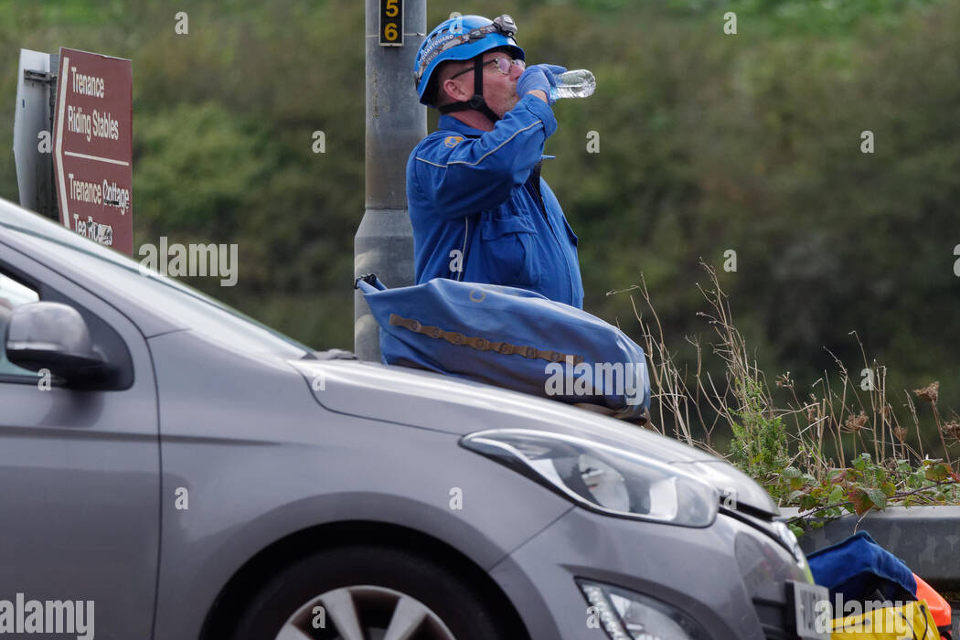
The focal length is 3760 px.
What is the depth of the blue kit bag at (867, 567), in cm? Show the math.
Edges: (810, 571), (910, 569)
True span ≈ 29.6 cm
Span in pixels = √((910 − 810)² + (571 − 569)²) = 100 px
Distance = focal length × true span ÷ span in pixels = 3760 × 29.6 ÷ 100 = 1113.0 cm
